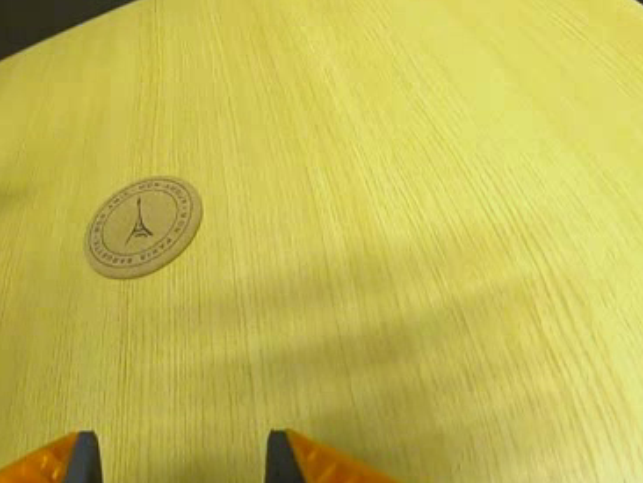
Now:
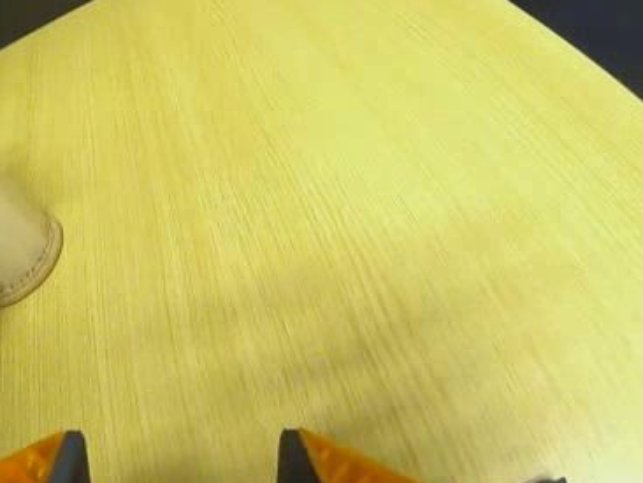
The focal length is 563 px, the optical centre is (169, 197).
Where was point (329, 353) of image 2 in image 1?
[494, 346]
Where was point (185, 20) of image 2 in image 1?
out of view
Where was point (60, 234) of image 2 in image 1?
[195, 200]
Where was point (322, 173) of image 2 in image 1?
[484, 162]
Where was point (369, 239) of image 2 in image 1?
[534, 234]
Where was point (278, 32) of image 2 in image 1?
[424, 19]
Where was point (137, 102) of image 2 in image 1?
[278, 73]
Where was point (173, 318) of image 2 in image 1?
[327, 298]
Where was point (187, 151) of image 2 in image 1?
[337, 127]
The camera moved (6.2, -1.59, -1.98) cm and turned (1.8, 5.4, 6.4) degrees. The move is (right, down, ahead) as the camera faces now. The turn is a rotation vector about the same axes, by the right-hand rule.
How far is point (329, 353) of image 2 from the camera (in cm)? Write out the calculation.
Same point in image 1: (494, 346)
Lens distortion: too large to triangulate
Depth ≈ 25.8 cm
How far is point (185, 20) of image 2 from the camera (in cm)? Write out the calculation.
Same point in image 1: out of view, so can't triangulate
Depth ≈ 54.2 cm
